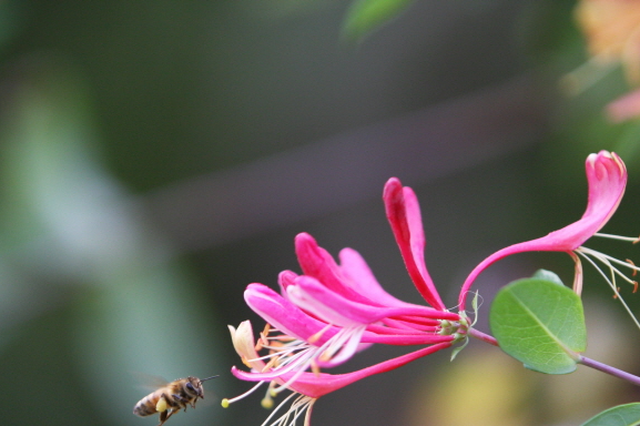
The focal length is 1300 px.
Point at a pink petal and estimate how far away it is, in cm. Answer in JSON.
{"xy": [343, 378], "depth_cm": 24.0}
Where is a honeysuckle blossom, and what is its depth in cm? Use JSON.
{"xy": [336, 328], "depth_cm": 23.5}
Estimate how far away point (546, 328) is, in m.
0.217
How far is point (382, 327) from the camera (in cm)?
23.7
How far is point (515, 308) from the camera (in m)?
0.212
